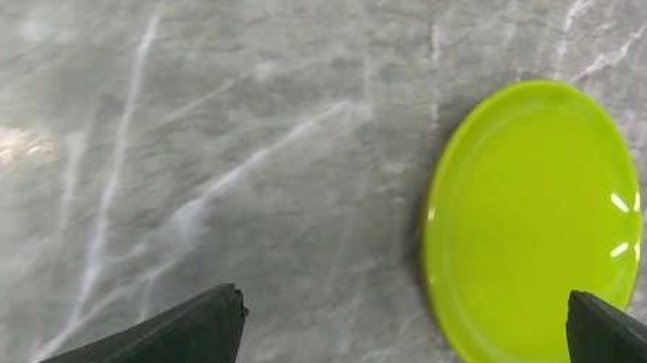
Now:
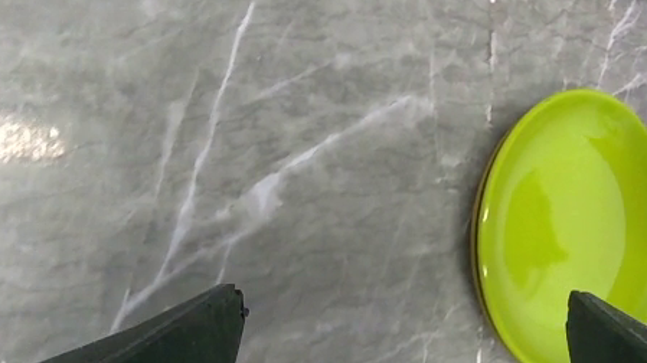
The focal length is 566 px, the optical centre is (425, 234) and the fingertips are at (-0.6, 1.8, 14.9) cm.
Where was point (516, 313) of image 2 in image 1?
[473, 322]
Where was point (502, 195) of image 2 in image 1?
[450, 199]
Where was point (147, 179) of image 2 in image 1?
[49, 218]
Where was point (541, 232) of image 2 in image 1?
[497, 235]
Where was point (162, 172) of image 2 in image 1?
[65, 209]
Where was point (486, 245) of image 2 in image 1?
[434, 256]
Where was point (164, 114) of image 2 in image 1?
[63, 146]
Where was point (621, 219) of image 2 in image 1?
[585, 214]
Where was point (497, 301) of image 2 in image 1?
[451, 314]
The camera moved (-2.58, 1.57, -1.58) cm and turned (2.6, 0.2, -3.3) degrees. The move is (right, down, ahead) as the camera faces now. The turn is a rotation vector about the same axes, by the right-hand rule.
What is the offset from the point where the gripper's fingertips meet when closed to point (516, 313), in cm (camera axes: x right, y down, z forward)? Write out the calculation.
In image 1: (473, 322)
Lens distortion: small
Corrected for the turn = (473, 322) rotated by (-2.6, -0.2, 3.3) degrees = (465, 351)
Parallax in x = 465 - 516 = -51 px
Pixels from centre = 465 - 425 = 40 px
Depth = (focal length * move right - pixels from centre * move ahead) / parallax = (566 * (-2.58) - 40 * (-1.58)) / (-51) = (-1460.28 - (-63.2)) / (-51) = -1397.08 / (-51) = 27.4 cm
Right of the camera = (x - centre x) * depth / focal length = (516 - 425) * 27.4 / 566 = 4.4 cm
Down from the camera = (y - centre y) * depth / focal length = (313 - 234) * 27.4 / 566 = 3.8 cm
Offset = (right, down, depth) - fingertips = (4.4, 3.8, 27.4) - (-0.6, 1.8, 14.9) = (5.0, 2.0, 12.5) cm
Would the fingertips close on that exact spot? no
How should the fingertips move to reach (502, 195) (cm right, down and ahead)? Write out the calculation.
In image 1: (450, 199)
Lens distortion: small
Corrected for the turn = (450, 199) rotated by (-2.6, -0.2, 3.3) degrees = (449, 226)
Parallax in x = 449 - 502 = -53 px
Pixels from centre = 449 - 425 = 24 px
Depth = (focal length * move right - pixels from centre * move ahead) / parallax = (566 * (-2.58) - 24 * (-1.58)) / (-53) = (-1460.28 - (-37.92)) / (-53) = -1422.36 / (-53) = 26.8 cm
Right of the camera = (x - centre x) * depth / focal length = (502 - 425) * 26.8 / 566 = 3.6 cm
Down from the camera = (y - centre y) * depth / focal length = (195 - 234) * 26.8 / 566 = -1.8 cm
Offset = (right, down, depth) - fingertips = (3.6, -1.8, 26.8) - (-0.6, 1.8, 14.9) = (4.2, -3.6, 11.9) cm
Would the fingertips close on that exact spot? no
